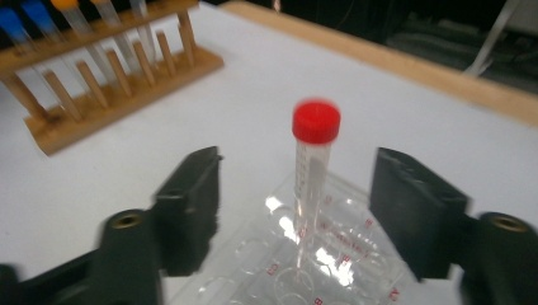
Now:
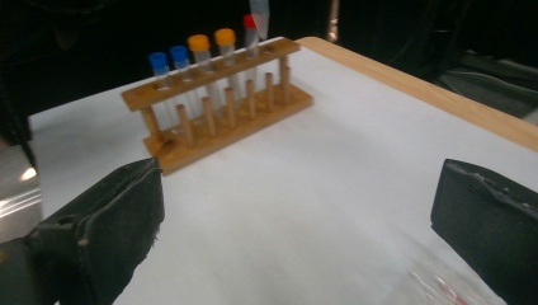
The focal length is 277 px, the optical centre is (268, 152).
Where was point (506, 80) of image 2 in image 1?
[445, 40]
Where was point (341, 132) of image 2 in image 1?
[250, 91]
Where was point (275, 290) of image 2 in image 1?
hidden
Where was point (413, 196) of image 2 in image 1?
hidden
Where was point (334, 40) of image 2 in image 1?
[277, 9]
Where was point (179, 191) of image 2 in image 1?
[65, 169]
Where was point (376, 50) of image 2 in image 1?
[320, 16]
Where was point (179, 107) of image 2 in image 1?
[47, 74]
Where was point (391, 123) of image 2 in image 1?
[302, 78]
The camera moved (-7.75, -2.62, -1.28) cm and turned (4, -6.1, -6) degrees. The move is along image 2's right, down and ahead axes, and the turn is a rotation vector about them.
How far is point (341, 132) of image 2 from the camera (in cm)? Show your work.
In image 1: (250, 91)
Lens distortion: small
Corrected for the turn = (250, 91) rotated by (-4, 6.1, 6) degrees = (285, 111)
Disparity in x = 285 - 341 = -56 px
Pixels from centre = 285 - 268 = 17 px
Depth = (focal length · move right - pixels from centre · move ahead) / disparity = (277 · (-7.75) - 17 · (-1.28)) / (-56) = (-2146.75 - (-21.76)) / (-56) = -2124.99 / (-56) = 37.9 cm
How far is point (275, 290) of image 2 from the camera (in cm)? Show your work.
In image 1: hidden, so can't triangulate
Depth by eye ≈ 22.6 cm
